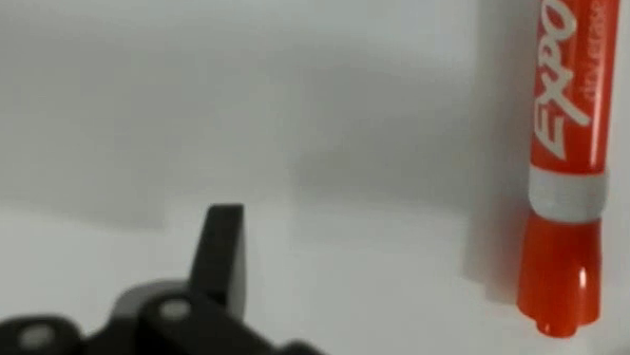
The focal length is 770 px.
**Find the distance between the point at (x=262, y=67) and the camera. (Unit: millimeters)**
Its depth is about 170 mm.

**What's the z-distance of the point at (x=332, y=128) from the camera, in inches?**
Depth: 6.9 in.

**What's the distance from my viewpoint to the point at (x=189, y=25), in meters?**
Looks like 0.166 m.

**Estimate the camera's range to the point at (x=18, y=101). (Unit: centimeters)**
The point at (x=18, y=101) sits about 16.9 cm away.

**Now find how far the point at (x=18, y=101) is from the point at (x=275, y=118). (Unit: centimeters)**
Straight line: 5.7 cm.

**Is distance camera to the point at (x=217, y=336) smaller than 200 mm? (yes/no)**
Yes.

